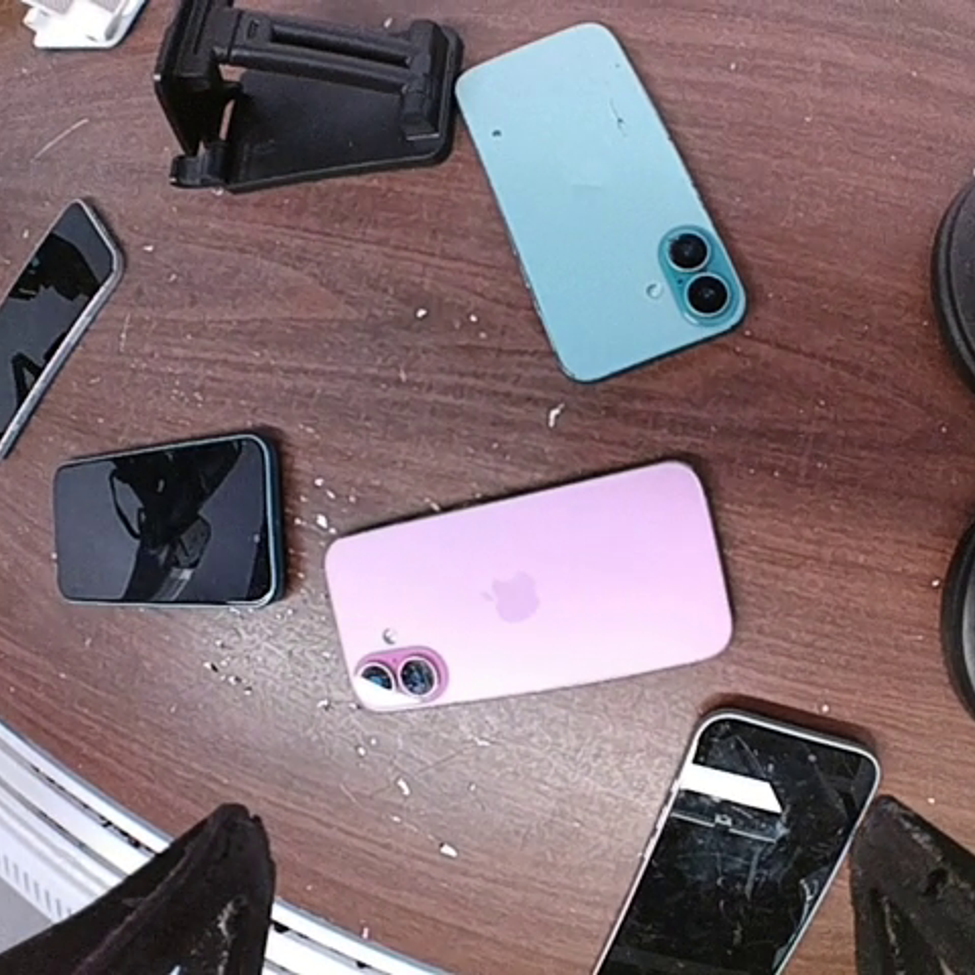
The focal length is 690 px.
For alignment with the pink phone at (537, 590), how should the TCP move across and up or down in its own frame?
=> Left 0.005 m / down 0.045 m
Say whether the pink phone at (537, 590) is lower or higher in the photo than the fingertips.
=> Higher
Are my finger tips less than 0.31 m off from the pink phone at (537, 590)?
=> Yes
